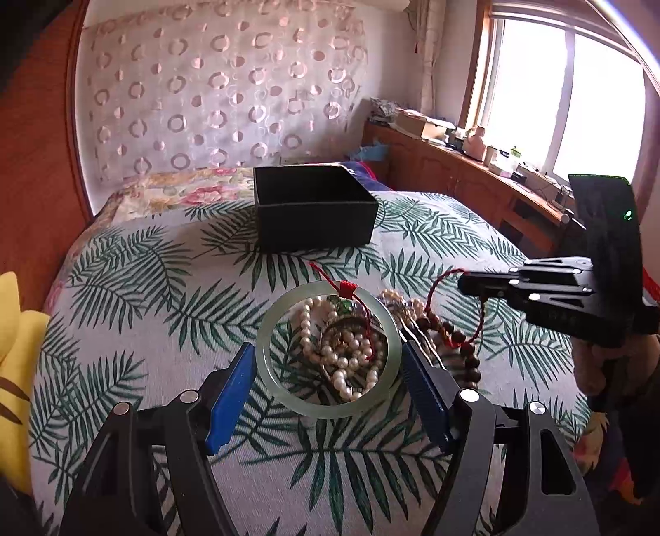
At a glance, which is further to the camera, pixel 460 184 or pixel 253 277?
pixel 460 184

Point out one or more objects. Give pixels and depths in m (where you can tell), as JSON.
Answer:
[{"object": "open black box", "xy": [314, 209], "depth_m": 0.240}, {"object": "yellow cushion", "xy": [12, 329]}, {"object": "palm-leaf cover", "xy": [164, 296], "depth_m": 0.201}, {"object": "pale green jade bangle", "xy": [289, 396]}]

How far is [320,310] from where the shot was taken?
0.21 metres

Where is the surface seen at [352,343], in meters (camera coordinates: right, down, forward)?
(0.016, 0.045, 0.178)

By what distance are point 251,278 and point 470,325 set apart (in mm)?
218

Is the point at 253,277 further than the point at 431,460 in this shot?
Yes

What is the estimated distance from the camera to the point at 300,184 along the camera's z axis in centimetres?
33.6

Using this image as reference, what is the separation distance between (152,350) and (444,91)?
2.38 m

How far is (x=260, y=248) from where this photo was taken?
268 millimetres

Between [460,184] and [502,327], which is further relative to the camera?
[460,184]

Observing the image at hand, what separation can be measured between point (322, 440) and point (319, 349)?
66 millimetres

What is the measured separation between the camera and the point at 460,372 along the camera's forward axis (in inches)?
7.02

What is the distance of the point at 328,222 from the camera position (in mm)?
254

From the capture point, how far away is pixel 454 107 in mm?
1507

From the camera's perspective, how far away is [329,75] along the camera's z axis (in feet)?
5.07

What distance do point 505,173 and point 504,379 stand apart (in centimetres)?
145.6

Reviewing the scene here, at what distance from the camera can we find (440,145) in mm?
1432

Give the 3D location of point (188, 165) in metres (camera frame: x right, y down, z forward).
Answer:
(-1.121, -0.912, 1.639)
